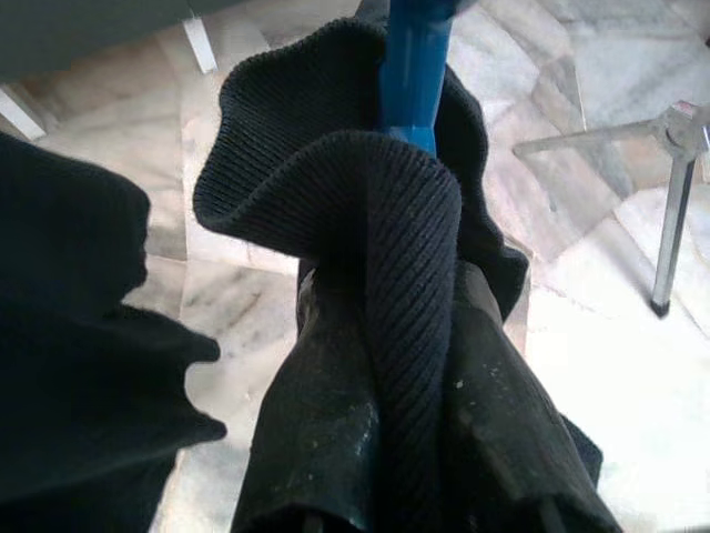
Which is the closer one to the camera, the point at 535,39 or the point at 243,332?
the point at 243,332

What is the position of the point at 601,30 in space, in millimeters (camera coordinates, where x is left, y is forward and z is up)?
(-605, 1086, 592)

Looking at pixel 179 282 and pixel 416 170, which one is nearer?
pixel 416 170

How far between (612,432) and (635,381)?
10.6 centimetres

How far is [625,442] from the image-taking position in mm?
781

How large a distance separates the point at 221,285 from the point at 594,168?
2.695 feet

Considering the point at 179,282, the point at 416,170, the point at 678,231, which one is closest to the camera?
the point at 416,170

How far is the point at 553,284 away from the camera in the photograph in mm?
870

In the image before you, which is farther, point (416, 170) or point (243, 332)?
point (243, 332)

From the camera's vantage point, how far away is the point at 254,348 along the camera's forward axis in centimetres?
81.9

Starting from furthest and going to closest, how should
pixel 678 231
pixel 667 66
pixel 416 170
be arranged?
pixel 667 66 → pixel 678 231 → pixel 416 170

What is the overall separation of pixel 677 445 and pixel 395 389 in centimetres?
96.3

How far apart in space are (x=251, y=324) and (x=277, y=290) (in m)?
0.082

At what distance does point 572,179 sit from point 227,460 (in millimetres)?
879

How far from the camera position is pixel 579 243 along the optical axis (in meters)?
0.900

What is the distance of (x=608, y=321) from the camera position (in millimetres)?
849

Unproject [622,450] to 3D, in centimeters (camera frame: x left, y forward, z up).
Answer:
(-46.8, 77.7, -31.6)

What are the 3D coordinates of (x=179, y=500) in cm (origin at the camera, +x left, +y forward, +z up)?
(29.4, 73.1, -38.0)

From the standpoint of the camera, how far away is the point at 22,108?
2.843 feet

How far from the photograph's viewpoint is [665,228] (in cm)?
74.6

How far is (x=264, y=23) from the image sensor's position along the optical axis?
107.2 cm

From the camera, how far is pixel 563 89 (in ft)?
3.361

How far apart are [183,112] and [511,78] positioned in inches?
29.77
